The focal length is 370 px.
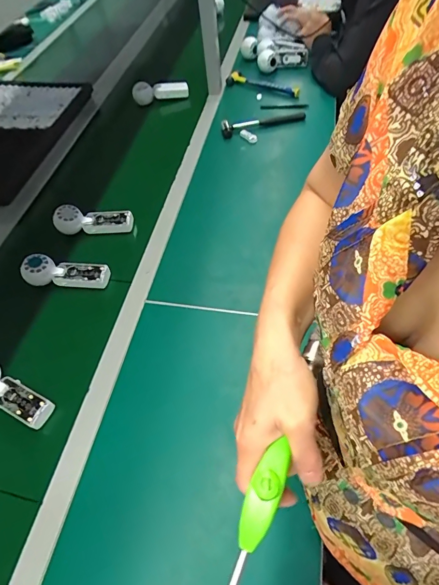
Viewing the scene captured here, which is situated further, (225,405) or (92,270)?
(92,270)

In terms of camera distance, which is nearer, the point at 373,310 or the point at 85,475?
the point at 373,310

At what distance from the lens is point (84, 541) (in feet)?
1.63

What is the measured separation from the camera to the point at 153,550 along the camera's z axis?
0.49 meters

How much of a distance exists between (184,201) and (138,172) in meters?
0.46

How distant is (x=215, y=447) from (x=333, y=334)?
1.276 feet

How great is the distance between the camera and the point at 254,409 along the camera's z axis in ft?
0.90

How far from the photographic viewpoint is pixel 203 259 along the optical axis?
31.22 inches

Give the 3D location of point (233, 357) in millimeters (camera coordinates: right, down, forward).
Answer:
(24, 113, 642)

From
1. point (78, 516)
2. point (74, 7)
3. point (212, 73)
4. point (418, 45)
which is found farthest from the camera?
point (74, 7)

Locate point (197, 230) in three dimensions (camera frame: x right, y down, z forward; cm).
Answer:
(-5.0, -14.3, 85.2)

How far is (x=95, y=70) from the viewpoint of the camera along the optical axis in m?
2.14

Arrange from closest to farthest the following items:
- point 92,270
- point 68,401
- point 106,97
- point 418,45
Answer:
1. point 418,45
2. point 68,401
3. point 92,270
4. point 106,97

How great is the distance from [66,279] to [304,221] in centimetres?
55.5

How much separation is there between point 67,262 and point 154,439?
1.337ft

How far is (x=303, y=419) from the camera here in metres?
0.26

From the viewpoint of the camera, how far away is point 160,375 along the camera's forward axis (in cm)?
63.5

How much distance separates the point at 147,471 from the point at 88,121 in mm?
1111

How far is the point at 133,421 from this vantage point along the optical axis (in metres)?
0.58

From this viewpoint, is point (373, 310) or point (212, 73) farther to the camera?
point (212, 73)

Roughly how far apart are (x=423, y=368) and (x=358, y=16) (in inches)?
46.18

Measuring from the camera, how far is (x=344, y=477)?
0.37 metres

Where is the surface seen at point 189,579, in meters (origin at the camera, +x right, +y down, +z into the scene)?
(-0.038, 0.365, 0.467)
